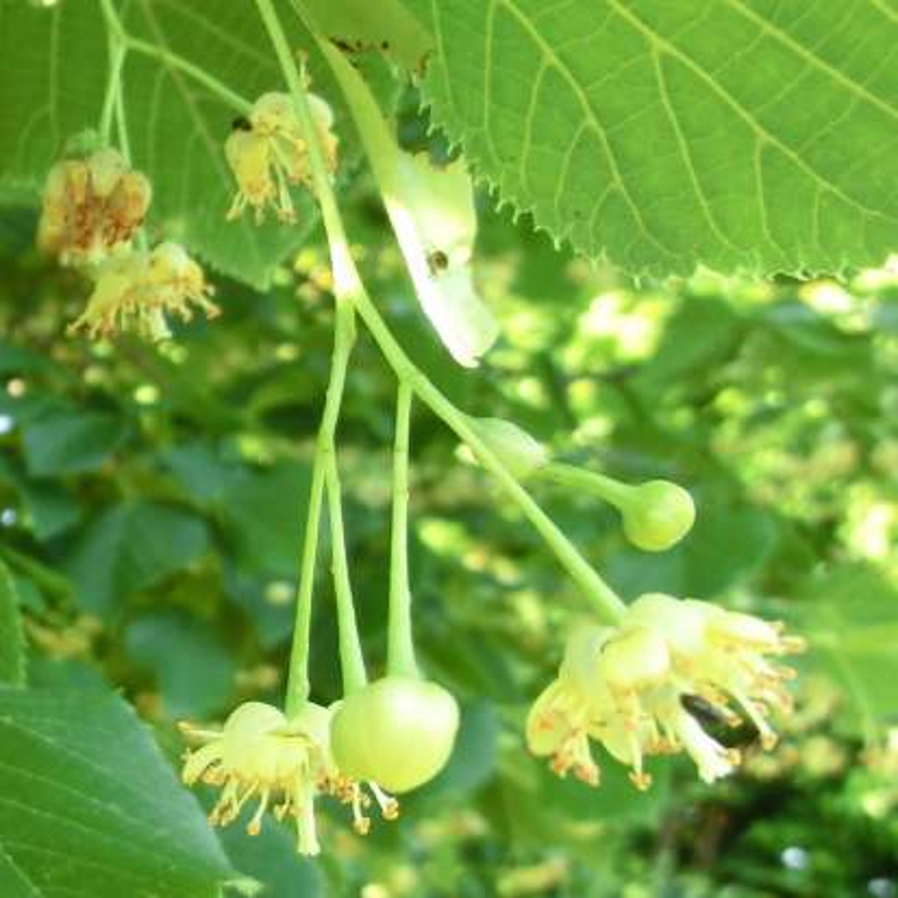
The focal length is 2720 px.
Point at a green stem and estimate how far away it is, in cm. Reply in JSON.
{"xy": [398, 544], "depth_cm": 15.0}
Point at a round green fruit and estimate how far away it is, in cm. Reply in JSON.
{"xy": [394, 731], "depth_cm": 14.5}
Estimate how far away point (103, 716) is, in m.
0.207
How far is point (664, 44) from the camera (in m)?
0.162
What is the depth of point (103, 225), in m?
0.190
